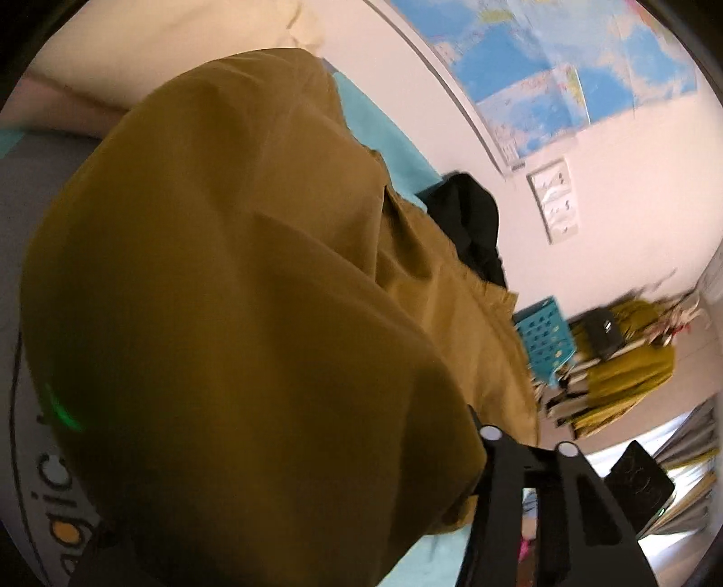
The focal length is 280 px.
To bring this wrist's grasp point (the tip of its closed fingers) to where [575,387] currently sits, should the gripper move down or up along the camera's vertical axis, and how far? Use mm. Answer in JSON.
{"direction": "down", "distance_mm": 296}

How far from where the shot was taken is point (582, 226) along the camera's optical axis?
497mm

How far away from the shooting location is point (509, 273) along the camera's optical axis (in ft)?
2.224

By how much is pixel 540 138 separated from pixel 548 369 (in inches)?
28.57

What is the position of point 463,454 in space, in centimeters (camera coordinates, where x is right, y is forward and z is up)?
(2.8, 6.5, -3.9)

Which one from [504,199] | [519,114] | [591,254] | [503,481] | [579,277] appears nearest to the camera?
[503,481]

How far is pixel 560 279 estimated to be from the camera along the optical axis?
2.325 ft

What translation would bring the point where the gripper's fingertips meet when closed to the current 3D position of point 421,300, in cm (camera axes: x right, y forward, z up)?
(3.2, 1.6, 4.0)

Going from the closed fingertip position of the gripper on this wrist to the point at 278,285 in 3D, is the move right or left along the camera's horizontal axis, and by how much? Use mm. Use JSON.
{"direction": "left", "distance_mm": 23}

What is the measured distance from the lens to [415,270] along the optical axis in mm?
155

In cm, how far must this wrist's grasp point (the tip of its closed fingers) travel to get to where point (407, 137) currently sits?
37.0

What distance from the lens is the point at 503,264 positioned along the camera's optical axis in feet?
2.095

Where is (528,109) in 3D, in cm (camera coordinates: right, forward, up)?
(25.3, 27.8, 30.6)

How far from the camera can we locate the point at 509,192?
43.6 cm

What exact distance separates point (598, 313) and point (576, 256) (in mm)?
575

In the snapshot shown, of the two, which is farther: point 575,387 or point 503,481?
point 575,387

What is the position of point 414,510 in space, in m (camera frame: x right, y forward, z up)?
(0.014, 0.060, -0.054)

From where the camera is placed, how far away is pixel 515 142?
339 millimetres

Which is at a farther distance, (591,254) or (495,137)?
(591,254)

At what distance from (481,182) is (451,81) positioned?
201 millimetres

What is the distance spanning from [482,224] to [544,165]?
0.629 feet

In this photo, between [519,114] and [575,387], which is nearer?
[519,114]

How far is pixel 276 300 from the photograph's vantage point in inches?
2.87

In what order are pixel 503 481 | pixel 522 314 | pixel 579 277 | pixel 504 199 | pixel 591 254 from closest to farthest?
pixel 503 481
pixel 504 199
pixel 591 254
pixel 579 277
pixel 522 314

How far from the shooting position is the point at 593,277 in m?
0.702

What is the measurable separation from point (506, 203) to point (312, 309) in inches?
20.87

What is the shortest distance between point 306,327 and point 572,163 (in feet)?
1.867
